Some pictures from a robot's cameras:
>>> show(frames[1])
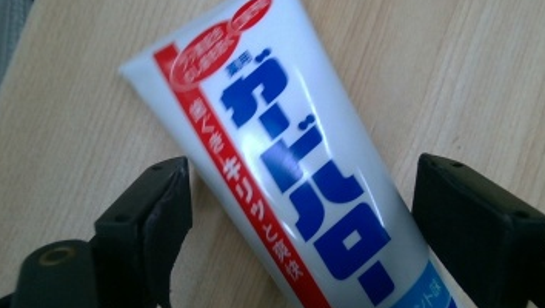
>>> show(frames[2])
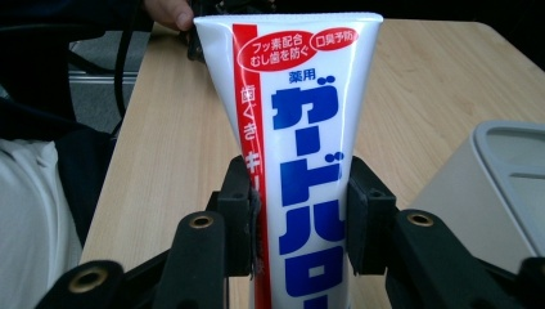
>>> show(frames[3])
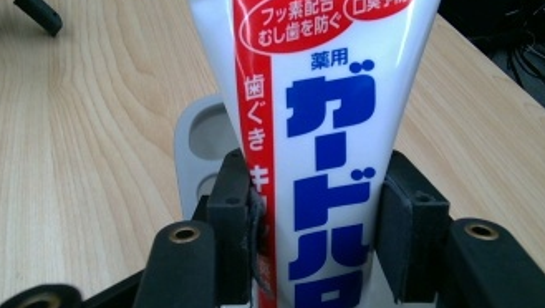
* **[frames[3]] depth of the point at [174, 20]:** 37 cm
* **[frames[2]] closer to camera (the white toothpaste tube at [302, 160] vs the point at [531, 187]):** the white toothpaste tube at [302, 160]
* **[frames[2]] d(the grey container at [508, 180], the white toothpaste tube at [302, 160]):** 13 cm
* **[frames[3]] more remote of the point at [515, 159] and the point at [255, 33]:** the point at [515, 159]
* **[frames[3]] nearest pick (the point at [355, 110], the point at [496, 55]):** the point at [355, 110]
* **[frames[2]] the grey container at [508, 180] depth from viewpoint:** 14 cm
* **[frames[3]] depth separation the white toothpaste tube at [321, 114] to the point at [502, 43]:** 139 cm
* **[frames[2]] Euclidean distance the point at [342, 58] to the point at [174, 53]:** 35 cm
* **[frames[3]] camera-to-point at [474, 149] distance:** 30 cm
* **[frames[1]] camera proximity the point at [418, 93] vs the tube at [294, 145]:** the tube at [294, 145]
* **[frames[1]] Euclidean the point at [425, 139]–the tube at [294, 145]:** 6 cm
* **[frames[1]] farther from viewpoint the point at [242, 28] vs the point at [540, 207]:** the point at [540, 207]
